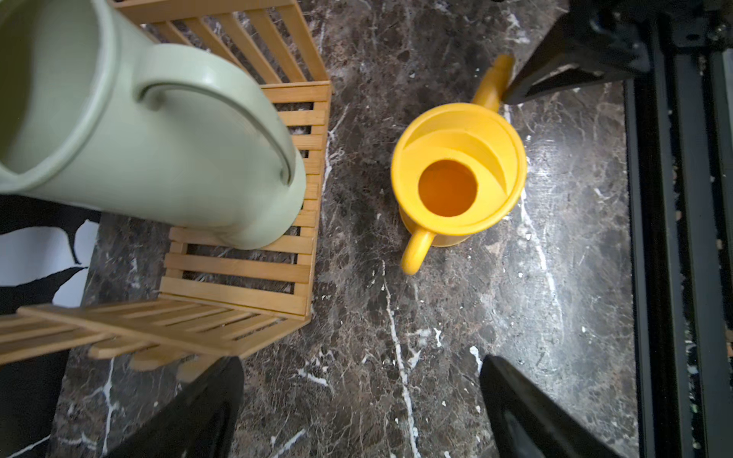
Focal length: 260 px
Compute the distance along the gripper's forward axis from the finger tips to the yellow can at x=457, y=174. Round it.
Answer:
12 centimeters in the pointing direction.
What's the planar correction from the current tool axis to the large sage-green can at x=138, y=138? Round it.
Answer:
Move the gripper 12 centimeters left and 6 centimeters up.
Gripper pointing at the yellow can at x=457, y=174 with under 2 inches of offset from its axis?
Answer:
No.
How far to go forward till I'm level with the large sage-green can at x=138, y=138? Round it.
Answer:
Close to 8 centimeters.
